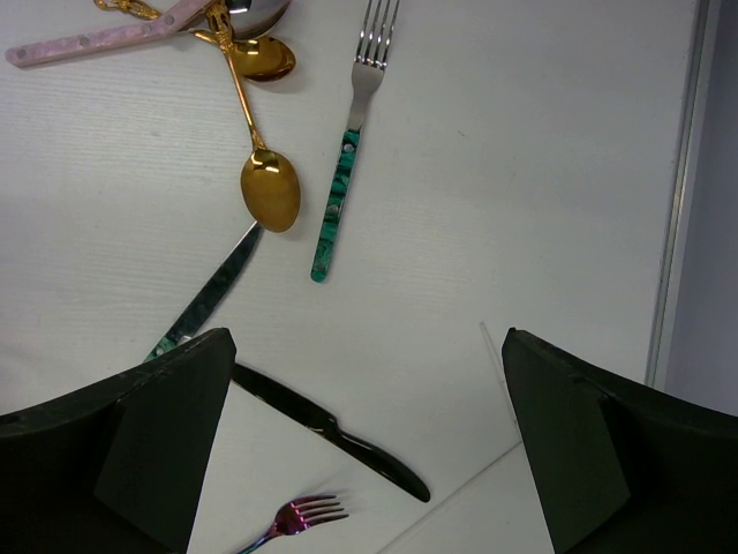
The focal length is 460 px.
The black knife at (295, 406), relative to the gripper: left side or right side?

Left.

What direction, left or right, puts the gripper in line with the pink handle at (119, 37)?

Easy: left.

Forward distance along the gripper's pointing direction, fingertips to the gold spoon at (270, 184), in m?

Approximately 0.181m.

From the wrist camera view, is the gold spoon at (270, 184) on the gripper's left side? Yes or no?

yes

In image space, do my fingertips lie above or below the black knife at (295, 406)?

The fingertips appear above the black knife at (295, 406) in the picture.

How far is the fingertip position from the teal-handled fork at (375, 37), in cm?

The gap is 27.9cm.

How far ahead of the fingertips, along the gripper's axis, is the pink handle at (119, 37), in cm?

Approx. 26.1cm.

